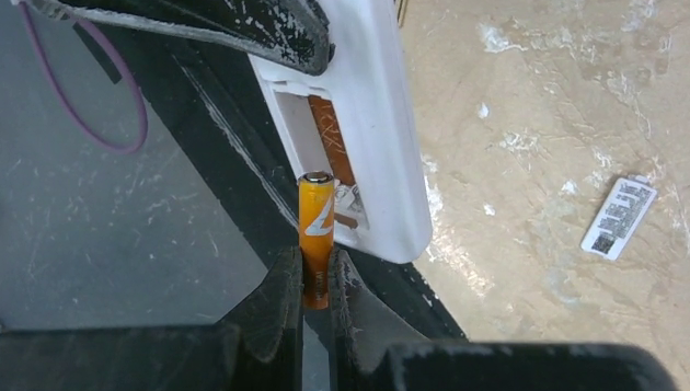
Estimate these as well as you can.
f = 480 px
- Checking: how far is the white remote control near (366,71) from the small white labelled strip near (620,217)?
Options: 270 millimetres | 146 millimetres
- 270 millimetres
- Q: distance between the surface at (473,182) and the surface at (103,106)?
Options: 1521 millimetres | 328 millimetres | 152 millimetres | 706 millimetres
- 328 millimetres
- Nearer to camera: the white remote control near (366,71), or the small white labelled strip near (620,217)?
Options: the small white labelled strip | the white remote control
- the white remote control
